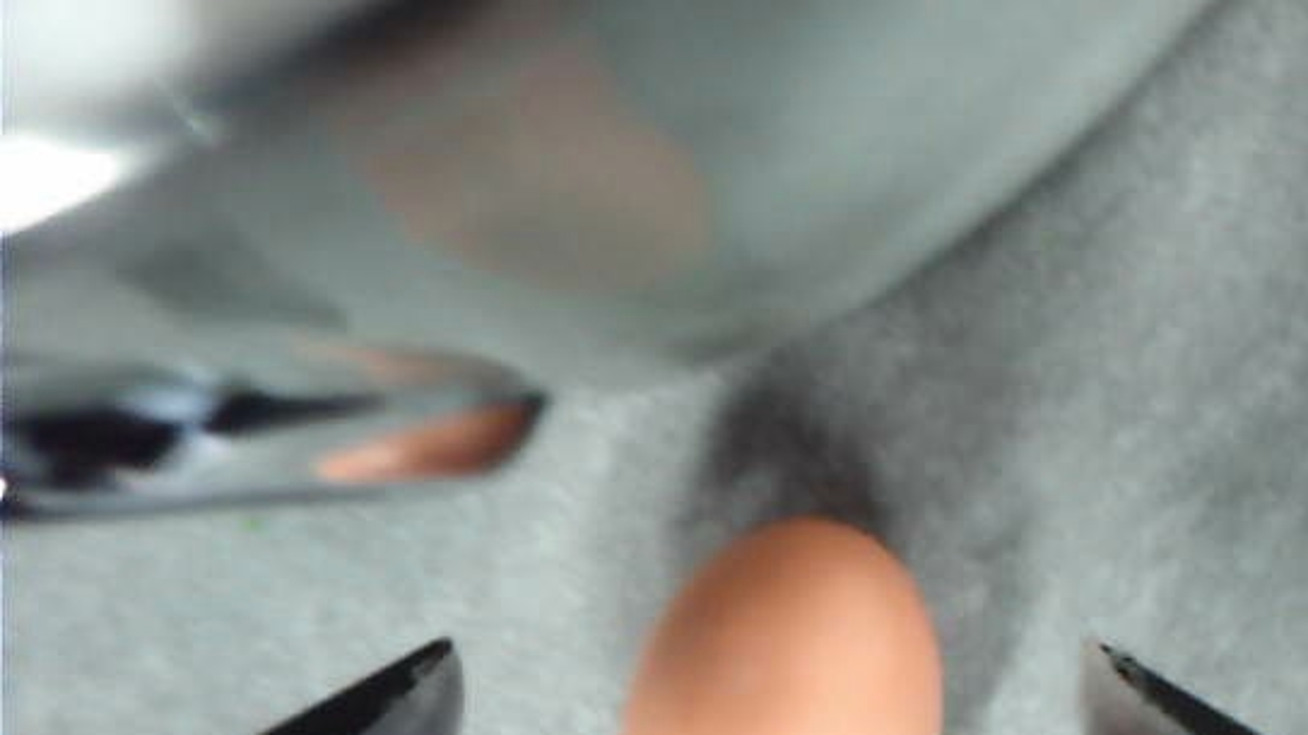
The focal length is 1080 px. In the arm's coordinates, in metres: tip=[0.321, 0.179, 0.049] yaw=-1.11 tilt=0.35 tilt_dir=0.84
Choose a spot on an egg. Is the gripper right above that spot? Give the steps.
Egg: pixel (784, 728)
Spot straight below the gripper: (790, 666)
Error right in the image: about 0.000 m
Error up in the image: about -0.008 m
Image right, in the arm's axes = (cos(yaw), sin(yaw)) = (cos(-1.11), sin(-1.11)) = (0.445, -0.896)
Image up, in the arm's axes = (-sin(yaw), cos(yaw)) = (0.896, 0.445)
Move = error right * image right + error up * image up = 0.000 * (0.445, -0.896) + (-0.008) * (0.896, 0.445) = (-0.007, -0.004) m
Goal = tip + move = (0.321, 0.179) + (-0.007, -0.004) = (0.314, 0.175) m
Distance to move = sqrt((-0.007)^2 + (-0.004)^2) = 0.008 m
Lined up (within 0.02 m)? 0.008 < 0.02, so yes
